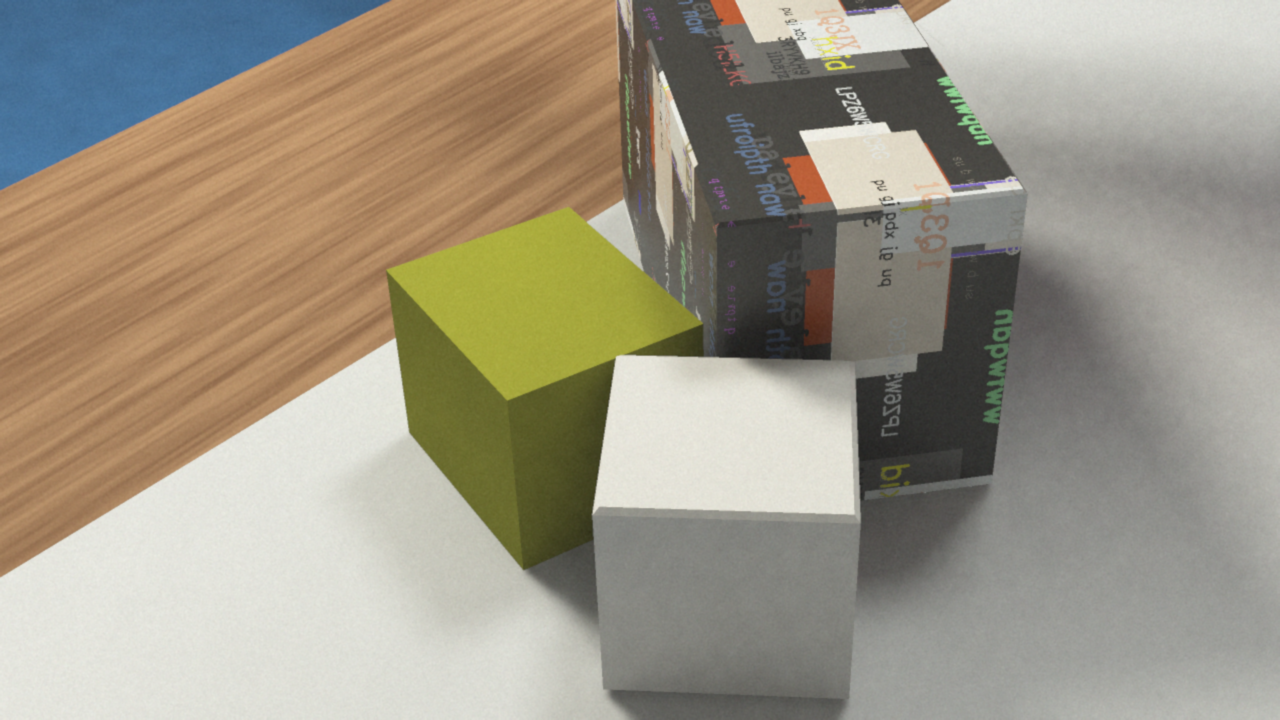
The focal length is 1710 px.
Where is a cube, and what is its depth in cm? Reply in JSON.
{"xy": [728, 526], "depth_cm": 30.7}
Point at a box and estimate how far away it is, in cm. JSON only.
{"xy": [829, 213], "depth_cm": 33.2}
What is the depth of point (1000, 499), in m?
0.379
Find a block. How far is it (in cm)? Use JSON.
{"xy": [526, 369], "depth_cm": 34.5}
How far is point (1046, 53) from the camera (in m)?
0.550
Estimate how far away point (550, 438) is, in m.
0.349
